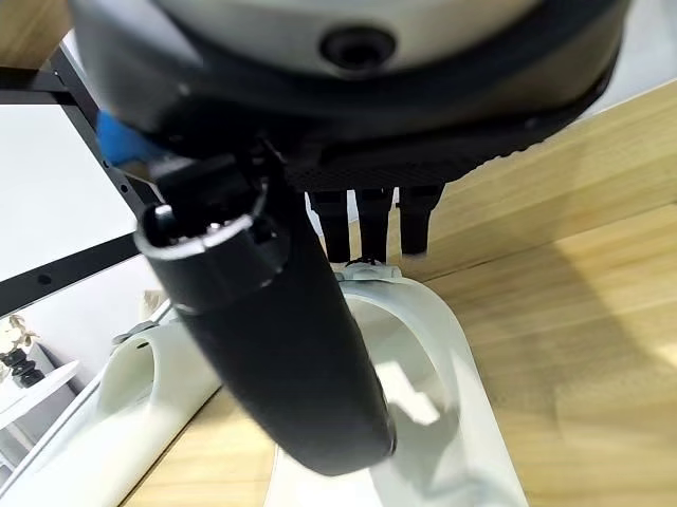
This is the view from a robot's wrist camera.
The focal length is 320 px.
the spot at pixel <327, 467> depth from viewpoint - 3.4 inches
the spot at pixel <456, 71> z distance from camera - 1.8 inches
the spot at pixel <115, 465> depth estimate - 7.8 inches
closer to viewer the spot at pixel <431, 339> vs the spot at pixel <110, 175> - the spot at pixel <431, 339>
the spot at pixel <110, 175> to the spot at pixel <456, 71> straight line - 18.0 inches
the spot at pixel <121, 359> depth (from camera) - 10.5 inches
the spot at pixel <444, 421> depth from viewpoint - 4.9 inches
